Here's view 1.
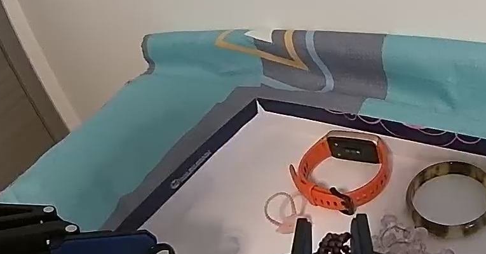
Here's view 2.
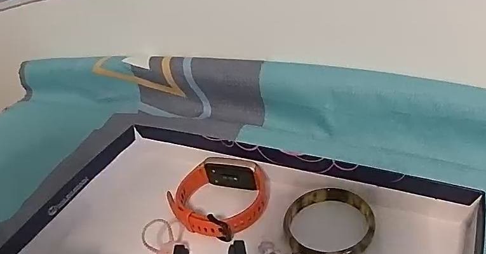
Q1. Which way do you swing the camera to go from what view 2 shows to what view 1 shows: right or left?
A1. Left.

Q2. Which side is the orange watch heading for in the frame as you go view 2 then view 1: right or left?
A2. Right.

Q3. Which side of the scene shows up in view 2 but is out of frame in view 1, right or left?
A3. Right.

